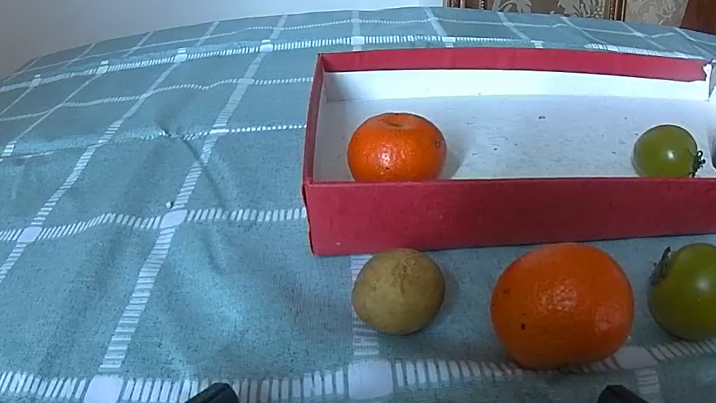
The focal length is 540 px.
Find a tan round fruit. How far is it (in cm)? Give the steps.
Pixel: (399, 291)
Edges: (351, 292), (445, 292)
Apparent size = 445 - 351 = 94 px
True size ≈ 3.1 cm
Distance = focal length × true size / apparent size = 540 × 3.1 / 94 = 17.8 cm
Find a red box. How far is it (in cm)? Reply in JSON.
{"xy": [579, 222], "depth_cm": 22.0}
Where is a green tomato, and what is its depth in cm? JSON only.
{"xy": [666, 150], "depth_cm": 25.2}
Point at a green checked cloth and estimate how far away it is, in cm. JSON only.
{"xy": [107, 236], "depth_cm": 22.6}
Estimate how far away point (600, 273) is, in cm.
15.0
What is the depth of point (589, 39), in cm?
55.3
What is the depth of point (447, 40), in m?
0.499
